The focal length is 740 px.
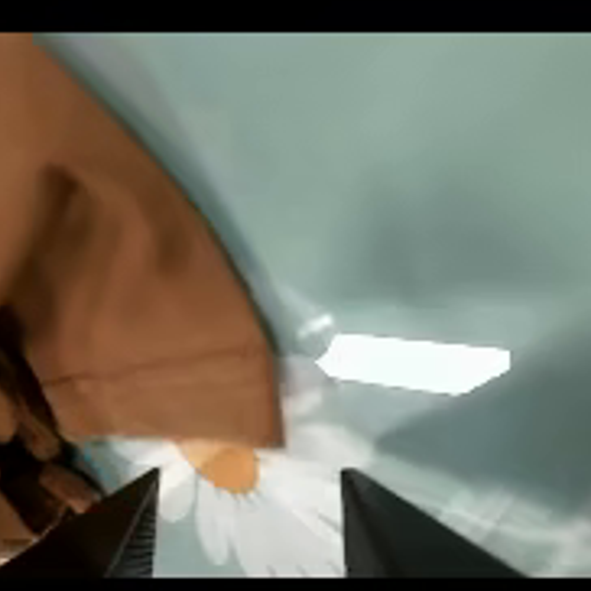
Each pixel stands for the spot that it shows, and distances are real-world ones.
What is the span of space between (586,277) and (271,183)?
0.062m

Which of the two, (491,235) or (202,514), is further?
(202,514)

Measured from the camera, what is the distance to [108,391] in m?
0.227

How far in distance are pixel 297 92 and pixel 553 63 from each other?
0.151ft

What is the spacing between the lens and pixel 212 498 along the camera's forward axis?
235 mm

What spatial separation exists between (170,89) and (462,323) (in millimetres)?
76

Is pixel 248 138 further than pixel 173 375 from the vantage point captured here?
No

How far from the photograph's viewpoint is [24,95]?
17.6 centimetres

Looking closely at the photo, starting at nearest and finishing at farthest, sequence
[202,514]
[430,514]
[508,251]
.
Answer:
[508,251], [430,514], [202,514]

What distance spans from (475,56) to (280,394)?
0.319 feet

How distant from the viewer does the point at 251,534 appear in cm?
23.0

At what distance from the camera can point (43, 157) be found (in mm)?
180

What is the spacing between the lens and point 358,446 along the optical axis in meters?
0.174

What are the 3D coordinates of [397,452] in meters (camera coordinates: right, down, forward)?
(0.023, 0.035, 0.166)

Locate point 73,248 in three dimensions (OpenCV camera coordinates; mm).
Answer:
(-61, -13, 202)

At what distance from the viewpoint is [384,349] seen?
6.00 inches

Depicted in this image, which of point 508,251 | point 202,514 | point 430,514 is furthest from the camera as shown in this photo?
point 202,514

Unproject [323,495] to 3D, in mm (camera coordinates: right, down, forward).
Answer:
(7, 53, 194)

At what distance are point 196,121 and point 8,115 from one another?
0.185 ft

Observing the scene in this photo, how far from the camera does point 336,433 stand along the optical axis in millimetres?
177

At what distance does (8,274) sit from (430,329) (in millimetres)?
130

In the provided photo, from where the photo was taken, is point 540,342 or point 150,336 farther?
point 150,336

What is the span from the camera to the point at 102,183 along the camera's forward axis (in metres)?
0.176
